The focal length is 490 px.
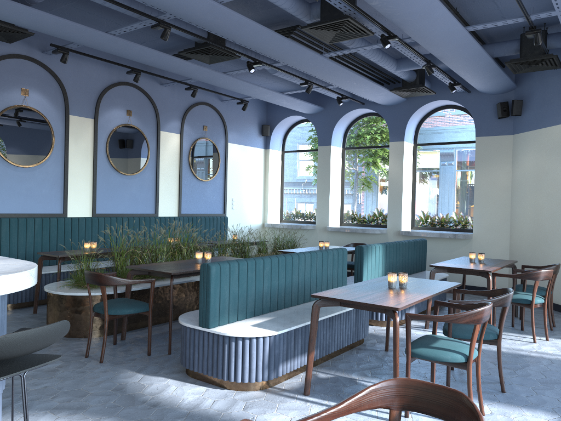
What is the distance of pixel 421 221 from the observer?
9.49 m

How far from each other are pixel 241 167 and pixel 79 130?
382 centimetres

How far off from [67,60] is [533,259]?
7.41 meters

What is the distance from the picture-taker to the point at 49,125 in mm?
7005

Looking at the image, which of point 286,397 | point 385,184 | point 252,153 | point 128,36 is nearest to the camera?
point 286,397

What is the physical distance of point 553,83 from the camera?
717 centimetres

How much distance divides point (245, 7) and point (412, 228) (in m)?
5.44

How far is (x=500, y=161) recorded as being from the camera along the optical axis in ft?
26.9

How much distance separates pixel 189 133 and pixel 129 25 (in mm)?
3558

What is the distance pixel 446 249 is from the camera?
8708 millimetres

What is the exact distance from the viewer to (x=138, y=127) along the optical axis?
326 inches

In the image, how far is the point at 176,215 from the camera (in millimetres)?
9023

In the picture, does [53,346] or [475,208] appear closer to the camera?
[53,346]

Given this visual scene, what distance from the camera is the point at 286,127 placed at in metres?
11.2

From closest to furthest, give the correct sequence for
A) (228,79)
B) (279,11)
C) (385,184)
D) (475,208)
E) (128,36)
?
1. (279,11)
2. (128,36)
3. (228,79)
4. (475,208)
5. (385,184)

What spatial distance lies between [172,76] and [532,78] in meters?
6.06

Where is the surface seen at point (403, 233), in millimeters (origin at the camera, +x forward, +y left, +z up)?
(8912, -2256, -427)

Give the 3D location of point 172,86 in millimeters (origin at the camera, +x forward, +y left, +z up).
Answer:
(8850, 1971, 2260)

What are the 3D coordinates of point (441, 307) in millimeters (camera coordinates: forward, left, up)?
(6984, -2311, -1398)

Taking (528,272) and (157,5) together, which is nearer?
(157,5)

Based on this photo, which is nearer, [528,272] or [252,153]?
[528,272]

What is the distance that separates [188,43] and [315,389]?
5802mm

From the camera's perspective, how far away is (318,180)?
10292 millimetres
